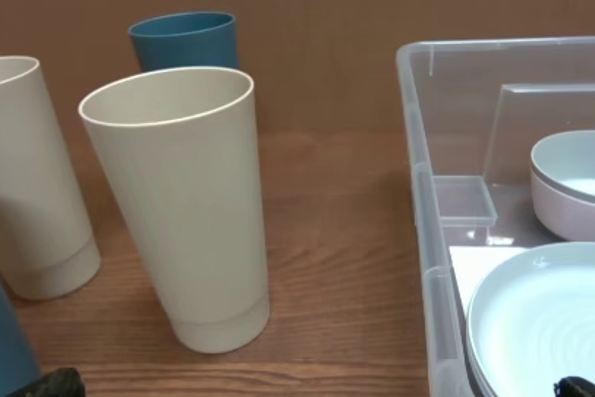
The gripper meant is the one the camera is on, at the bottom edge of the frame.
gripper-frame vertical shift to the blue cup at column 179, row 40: up: 0.04m
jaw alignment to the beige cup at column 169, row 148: left: 0.07m, up: 0.01m
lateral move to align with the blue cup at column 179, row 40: left: 0.11m
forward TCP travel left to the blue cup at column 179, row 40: 0.32m
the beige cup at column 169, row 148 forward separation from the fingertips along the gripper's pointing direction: 0.14m
